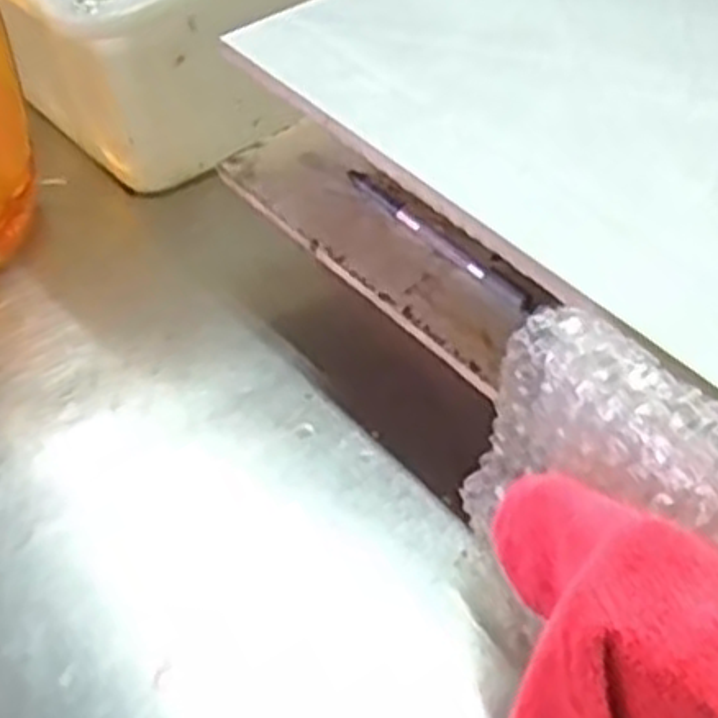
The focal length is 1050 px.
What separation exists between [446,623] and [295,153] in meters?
0.25

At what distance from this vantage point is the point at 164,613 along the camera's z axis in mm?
420

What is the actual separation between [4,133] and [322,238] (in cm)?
22.4

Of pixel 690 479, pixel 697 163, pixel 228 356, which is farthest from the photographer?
pixel 228 356

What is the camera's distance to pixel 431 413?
0.53m

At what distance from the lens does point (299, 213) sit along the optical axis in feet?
1.68

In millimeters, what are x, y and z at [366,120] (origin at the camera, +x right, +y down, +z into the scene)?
(3, -103, 447)

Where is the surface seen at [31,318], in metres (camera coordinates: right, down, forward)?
(-0.170, -0.021, 0.542)

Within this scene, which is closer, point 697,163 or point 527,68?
point 697,163

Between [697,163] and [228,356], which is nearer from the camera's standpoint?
[697,163]

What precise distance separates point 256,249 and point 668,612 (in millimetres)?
362

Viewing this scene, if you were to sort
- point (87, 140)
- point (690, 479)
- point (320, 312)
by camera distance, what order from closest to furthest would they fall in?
point (690, 479), point (320, 312), point (87, 140)

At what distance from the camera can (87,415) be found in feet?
1.63

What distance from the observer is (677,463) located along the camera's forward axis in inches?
12.07

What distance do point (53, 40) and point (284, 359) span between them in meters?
0.22

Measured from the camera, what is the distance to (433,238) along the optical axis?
1.595 feet

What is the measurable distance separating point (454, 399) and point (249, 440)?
0.342 feet

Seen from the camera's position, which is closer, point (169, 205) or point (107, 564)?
point (107, 564)

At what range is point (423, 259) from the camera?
0.47m

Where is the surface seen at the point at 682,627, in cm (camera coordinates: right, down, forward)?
(7.5, 6.1, 25.7)

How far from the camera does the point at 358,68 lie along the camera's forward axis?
47.0 cm

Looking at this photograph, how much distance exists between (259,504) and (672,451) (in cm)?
20.4

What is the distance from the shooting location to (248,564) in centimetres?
43.8
